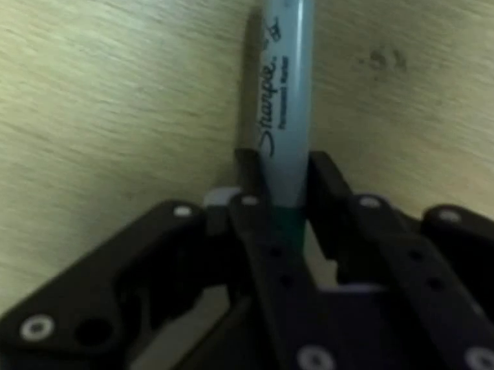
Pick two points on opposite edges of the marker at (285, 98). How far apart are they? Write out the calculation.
Actual span ≈ 1.7 cm
Edge pixels: (259, 97), (311, 99)
Apparent span = √((311 - 259)² + (99 - 97)²) = 52 px
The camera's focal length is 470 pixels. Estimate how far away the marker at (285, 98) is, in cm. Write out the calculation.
Depth = focal length · actual span / apparent span = 470 · 1.7 / 52 = 15.4 cm
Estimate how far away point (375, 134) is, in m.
0.234
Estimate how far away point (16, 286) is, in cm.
22.9
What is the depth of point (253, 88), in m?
0.219
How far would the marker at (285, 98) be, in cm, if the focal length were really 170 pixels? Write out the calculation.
Depth = focal length · actual span / apparent span = 170 · 1.7 / 52 = 5.6 cm
